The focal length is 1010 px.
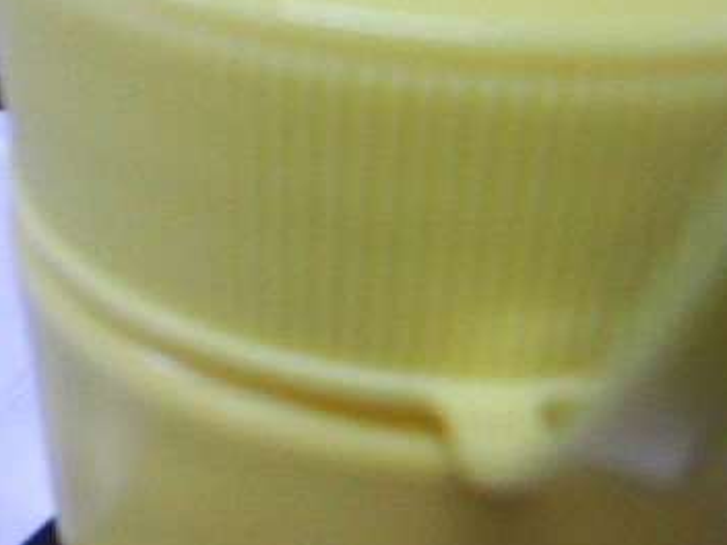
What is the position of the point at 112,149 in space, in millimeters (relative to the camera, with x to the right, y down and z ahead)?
(-13, -7, 55)

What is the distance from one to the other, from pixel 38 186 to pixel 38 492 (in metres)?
0.249

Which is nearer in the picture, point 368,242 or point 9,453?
point 368,242

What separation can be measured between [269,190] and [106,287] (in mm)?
13

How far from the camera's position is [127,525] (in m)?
0.068

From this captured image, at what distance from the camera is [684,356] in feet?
0.225

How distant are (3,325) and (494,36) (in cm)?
30.3

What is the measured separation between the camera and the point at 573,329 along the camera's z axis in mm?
57

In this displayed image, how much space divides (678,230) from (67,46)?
3.5 cm

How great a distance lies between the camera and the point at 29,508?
11.29 inches

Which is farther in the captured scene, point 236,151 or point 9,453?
point 9,453

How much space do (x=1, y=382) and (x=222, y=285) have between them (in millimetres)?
277

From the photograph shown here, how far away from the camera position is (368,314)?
0.178 ft

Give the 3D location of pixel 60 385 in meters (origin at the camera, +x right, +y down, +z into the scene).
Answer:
(-0.020, 0.007, 0.067)

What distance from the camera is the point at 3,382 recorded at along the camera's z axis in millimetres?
311

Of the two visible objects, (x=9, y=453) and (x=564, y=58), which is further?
(x=9, y=453)

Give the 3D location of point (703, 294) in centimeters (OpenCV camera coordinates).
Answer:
(2.2, 0.1, 6.5)

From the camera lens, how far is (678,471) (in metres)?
0.075

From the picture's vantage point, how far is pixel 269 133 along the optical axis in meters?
0.051

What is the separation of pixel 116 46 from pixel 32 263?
19 mm

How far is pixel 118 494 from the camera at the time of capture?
0.218 ft
